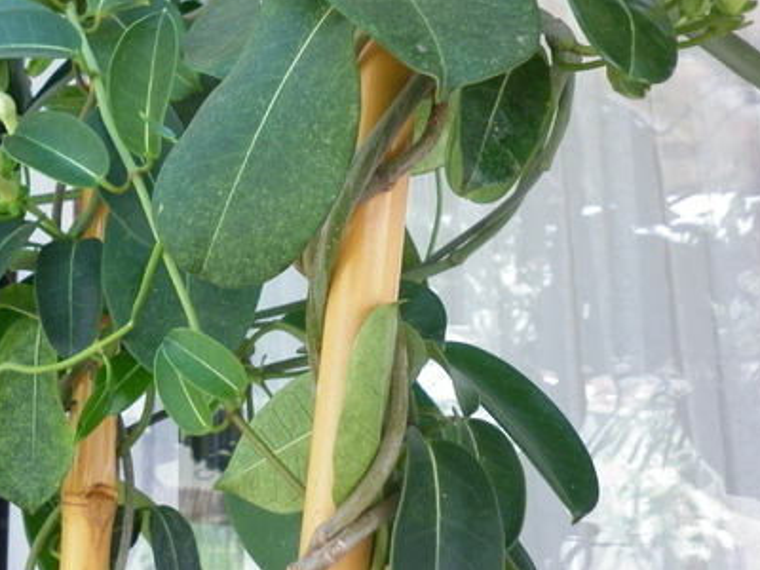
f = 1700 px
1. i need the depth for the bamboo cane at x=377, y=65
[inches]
22.7
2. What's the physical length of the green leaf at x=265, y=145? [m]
0.093
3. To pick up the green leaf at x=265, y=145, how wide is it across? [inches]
2.0
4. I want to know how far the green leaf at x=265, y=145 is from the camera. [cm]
52.6
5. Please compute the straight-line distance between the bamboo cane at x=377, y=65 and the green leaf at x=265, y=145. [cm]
7.1
